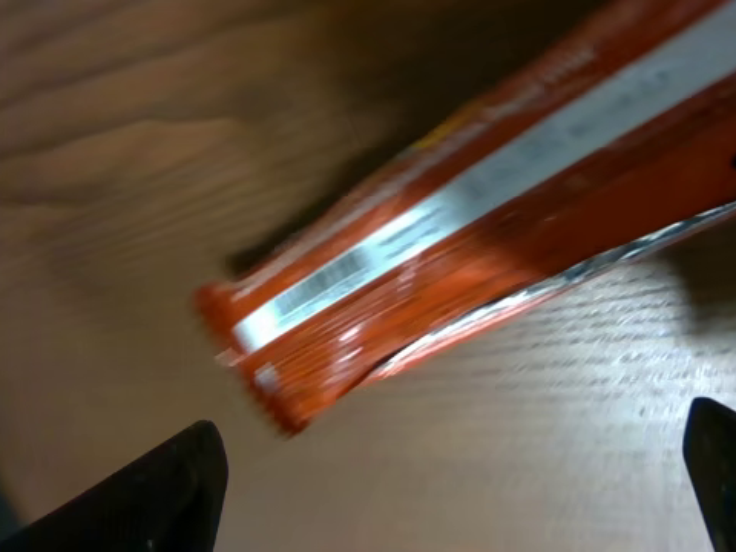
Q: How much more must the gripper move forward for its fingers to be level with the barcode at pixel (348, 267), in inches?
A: Measured along the approach axis, the fingertips are short of the barcode at pixel (348, 267) by 1.4 in.
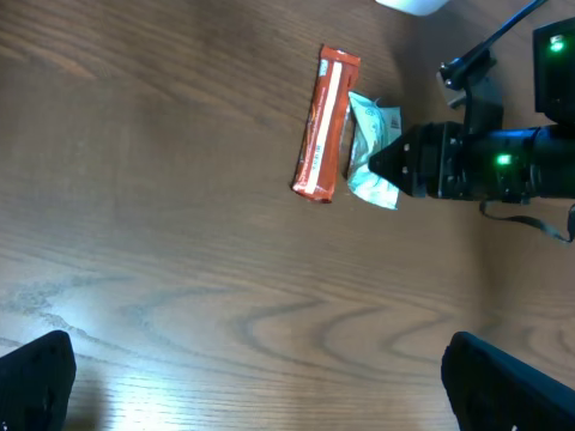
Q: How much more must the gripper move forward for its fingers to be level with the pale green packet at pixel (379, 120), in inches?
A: Measured along the approach axis, the fingertips are short of the pale green packet at pixel (379, 120) by 15.1 in.
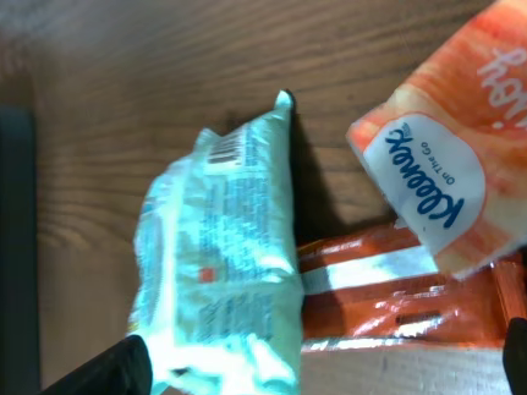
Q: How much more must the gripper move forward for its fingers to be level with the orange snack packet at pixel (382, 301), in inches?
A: Measured along the approach axis, the fingertips are short of the orange snack packet at pixel (382, 301) by 1.4 in.
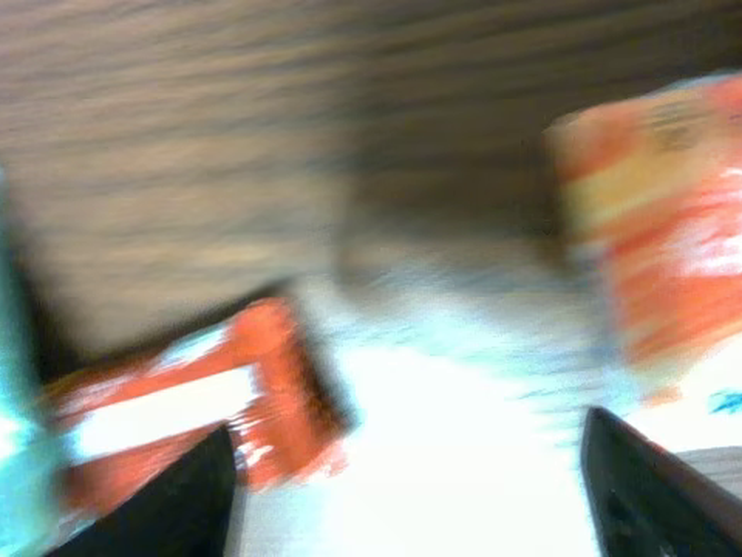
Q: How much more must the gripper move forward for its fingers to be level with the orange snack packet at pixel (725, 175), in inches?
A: Measured along the approach axis, the fingertips are short of the orange snack packet at pixel (725, 175) by 0.7 in.
